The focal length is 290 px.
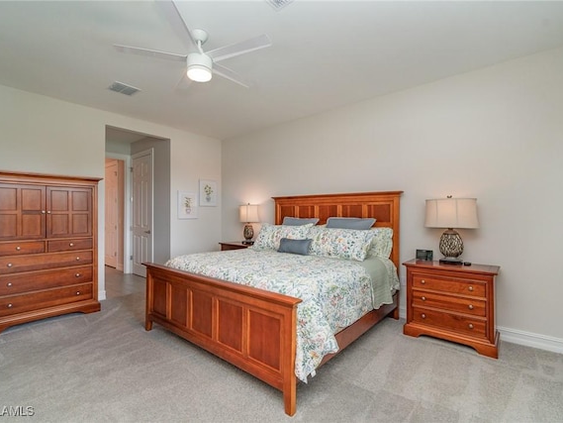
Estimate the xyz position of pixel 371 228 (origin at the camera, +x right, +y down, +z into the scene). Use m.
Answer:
(1.11, 0.21, 3.61)

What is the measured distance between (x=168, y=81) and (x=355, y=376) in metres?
3.47

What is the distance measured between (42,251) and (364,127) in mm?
4155

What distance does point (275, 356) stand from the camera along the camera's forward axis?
1.95m

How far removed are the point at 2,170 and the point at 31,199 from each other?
0.38m

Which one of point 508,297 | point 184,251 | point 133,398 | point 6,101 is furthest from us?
point 184,251

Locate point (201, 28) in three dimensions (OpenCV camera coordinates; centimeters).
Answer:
(-64, -147, 236)

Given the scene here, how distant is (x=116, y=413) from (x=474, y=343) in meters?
2.84

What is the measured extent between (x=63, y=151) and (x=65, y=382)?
306 cm

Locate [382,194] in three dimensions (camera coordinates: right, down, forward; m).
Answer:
(1.25, -0.21, 3.62)

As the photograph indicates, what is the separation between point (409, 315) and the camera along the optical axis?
2.98 meters

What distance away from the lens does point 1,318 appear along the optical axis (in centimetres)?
304

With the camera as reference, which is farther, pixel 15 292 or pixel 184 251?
pixel 184 251

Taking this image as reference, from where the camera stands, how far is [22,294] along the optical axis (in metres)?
3.18

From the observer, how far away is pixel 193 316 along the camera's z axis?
2.62m

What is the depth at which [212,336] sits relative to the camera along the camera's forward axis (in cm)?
242

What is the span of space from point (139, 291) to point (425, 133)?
4.72m

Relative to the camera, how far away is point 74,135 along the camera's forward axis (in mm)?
4044

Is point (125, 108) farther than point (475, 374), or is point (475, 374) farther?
point (125, 108)

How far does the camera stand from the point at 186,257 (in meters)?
3.12

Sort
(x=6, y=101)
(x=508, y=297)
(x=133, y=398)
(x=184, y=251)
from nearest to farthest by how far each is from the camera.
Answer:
(x=133, y=398) < (x=508, y=297) < (x=6, y=101) < (x=184, y=251)

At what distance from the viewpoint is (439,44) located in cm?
260
